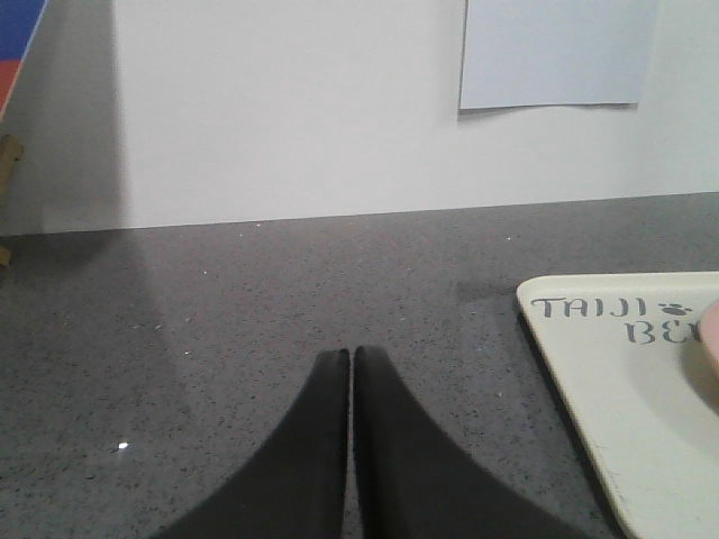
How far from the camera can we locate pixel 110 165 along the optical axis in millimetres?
618

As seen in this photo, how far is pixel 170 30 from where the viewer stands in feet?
1.87

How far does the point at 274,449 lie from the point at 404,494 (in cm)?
2.0

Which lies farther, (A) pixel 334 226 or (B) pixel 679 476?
(A) pixel 334 226

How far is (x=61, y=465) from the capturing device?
28.3 cm

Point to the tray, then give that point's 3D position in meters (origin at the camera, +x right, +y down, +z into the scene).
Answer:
[630, 393], at (0.160, 0.081, 0.313)

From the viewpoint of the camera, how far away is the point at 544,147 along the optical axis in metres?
0.64

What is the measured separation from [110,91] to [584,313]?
0.51m

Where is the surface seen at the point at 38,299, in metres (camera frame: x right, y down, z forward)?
(-0.257, 0.043, 0.471)

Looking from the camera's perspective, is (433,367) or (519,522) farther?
(433,367)

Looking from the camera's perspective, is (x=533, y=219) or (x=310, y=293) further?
(x=533, y=219)

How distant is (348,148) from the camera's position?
2.065 feet

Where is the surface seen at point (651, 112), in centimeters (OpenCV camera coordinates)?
(34.7, -15.4, 63.5)

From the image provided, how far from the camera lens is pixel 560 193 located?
0.67 m

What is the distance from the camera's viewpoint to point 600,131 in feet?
2.10

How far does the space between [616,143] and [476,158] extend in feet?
0.53

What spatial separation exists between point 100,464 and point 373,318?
20.3 cm

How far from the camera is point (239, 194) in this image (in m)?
0.64
